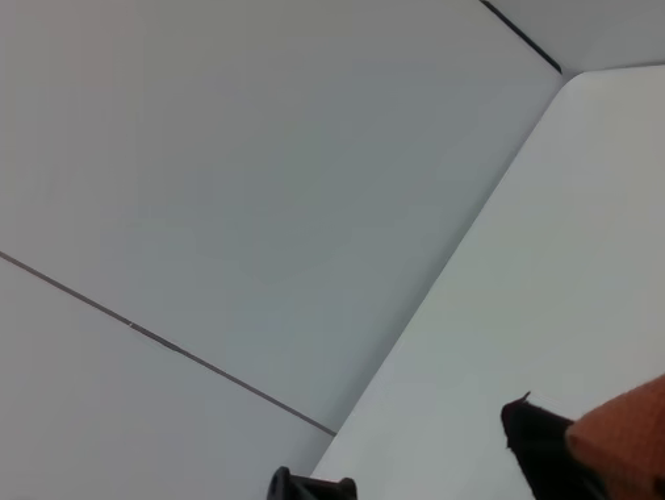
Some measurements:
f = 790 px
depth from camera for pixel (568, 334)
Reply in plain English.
Around 54.5 cm.
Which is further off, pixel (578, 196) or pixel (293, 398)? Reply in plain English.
Pixel (293, 398) is the farther one.
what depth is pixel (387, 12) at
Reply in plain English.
Close to 70.6 cm.
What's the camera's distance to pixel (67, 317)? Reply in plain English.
Approximately 66.5 cm.
